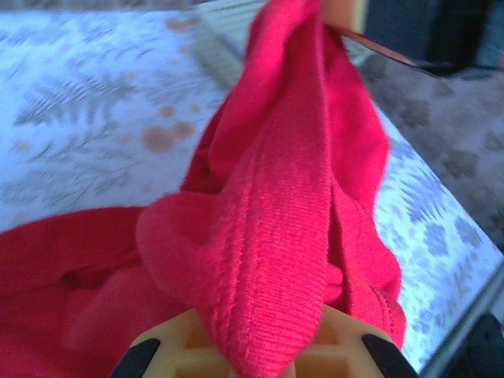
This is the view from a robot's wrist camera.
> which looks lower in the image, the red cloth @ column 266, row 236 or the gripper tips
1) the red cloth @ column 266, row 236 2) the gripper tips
2
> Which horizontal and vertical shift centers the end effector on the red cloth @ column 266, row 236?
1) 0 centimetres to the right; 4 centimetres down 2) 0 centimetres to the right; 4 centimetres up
2
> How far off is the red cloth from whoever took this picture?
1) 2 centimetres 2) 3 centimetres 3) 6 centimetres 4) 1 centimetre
3
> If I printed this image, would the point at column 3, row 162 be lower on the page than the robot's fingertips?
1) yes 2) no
2
